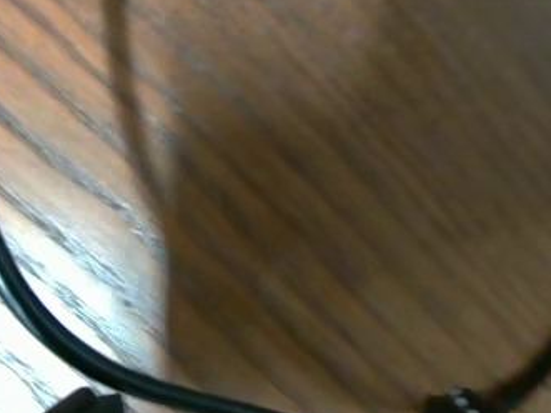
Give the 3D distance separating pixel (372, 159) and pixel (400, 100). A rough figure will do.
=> Looks like 15 mm.
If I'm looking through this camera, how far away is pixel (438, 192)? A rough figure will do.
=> About 128 mm.
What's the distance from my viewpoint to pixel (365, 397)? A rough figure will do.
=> The depth is 132 mm.
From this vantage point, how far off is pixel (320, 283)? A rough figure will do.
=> The camera is 127 mm from pixel (320, 283).
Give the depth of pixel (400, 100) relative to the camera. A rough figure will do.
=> It's roughly 125 mm from the lens.
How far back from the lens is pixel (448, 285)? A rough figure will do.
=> 131 mm or so.
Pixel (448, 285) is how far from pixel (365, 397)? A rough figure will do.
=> About 34 mm.
